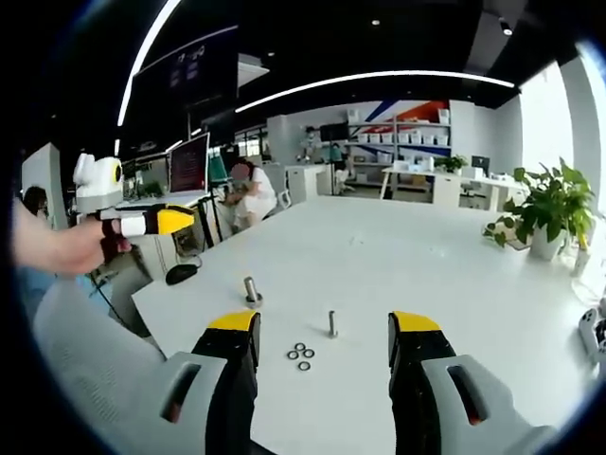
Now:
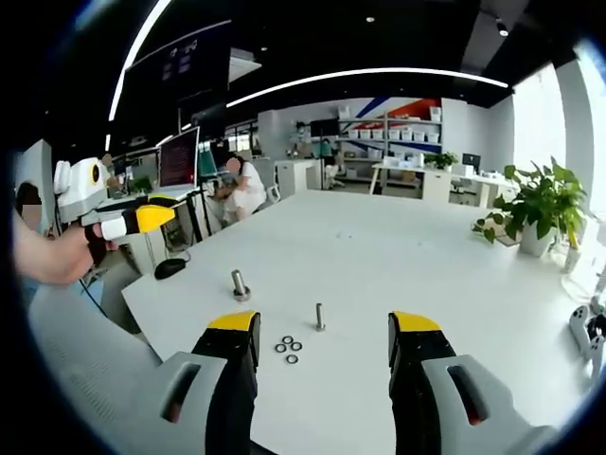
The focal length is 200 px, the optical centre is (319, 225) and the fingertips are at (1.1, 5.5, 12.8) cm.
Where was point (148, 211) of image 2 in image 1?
[168, 215]
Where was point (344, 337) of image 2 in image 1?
[355, 344]
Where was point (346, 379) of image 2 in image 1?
[356, 386]
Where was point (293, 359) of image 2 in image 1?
[305, 366]
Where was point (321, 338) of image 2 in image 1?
[333, 345]
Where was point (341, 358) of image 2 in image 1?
[352, 365]
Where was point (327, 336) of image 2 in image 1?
[339, 343]
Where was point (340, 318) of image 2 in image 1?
[352, 325]
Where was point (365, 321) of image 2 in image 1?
[376, 327]
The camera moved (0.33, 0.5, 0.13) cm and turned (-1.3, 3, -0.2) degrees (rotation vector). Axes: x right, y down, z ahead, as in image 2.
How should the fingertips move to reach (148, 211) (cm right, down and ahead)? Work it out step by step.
Same point in image 1: (168, 215)
Lens distortion: too large to triangulate
Estimated depth ≈ 16.3 cm
Right of the camera ≈ -19.3 cm
Down from the camera ≈ -1.5 cm
From the fingertips = (right, down, depth) - fingertips = (-19.3, -1.5, 16.3) - (1.1, 5.5, 12.8) = (-20.4, -7.0, 3.5) cm
Between the fingers? no
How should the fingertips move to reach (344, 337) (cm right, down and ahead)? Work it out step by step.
Same point in image 1: (355, 344)
Lens distortion: too large to triangulate
Estimated depth ≈ 29.7 cm
Right of the camera ≈ 4.2 cm
Down from the camera ≈ 19.0 cm
From the fingertips = (right, down, depth) - fingertips = (4.2, 19.0, 29.7) - (1.1, 5.5, 12.8) = (3.1, 13.5, 16.9) cm
Between the fingers? no
